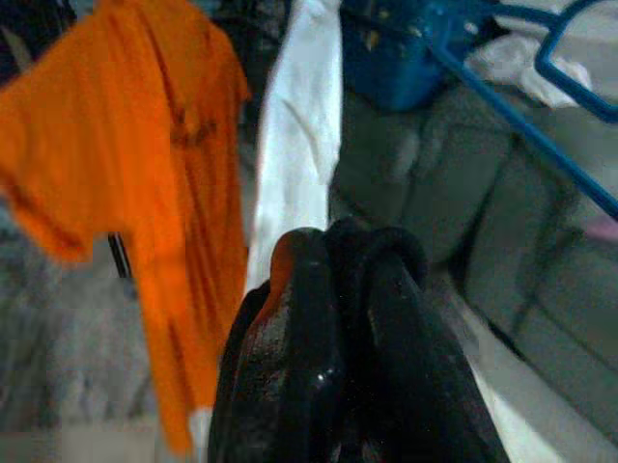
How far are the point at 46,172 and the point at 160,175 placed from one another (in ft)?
0.356

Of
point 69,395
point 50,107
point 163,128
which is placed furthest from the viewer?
point 69,395

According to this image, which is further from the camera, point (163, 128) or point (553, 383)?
point (553, 383)

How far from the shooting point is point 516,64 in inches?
30.17

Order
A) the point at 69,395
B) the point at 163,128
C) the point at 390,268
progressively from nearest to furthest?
the point at 390,268 < the point at 163,128 < the point at 69,395

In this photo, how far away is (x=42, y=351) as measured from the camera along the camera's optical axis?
84.8 centimetres

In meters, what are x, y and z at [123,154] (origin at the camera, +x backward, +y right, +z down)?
(-0.361, -0.176, -0.071)

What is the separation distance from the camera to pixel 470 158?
2.807ft

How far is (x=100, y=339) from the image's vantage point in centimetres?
88.2

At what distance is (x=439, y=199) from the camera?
0.953 metres

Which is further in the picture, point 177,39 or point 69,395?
point 69,395

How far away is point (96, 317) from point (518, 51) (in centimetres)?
109.2

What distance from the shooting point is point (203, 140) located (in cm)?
47.4

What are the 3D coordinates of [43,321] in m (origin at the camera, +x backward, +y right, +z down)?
(-0.899, -0.624, 0.212)

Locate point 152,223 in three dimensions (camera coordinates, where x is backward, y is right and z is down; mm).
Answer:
(-406, -167, -8)

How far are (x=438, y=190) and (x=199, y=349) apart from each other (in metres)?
0.677

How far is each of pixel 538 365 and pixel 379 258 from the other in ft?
3.153

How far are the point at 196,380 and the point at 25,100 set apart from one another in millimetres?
403

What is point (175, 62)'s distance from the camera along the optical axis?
15.94 inches

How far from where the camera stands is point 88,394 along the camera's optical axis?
2.617 feet

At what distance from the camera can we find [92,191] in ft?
1.124

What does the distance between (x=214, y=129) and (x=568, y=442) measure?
3.077 feet

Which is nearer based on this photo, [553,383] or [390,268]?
[390,268]
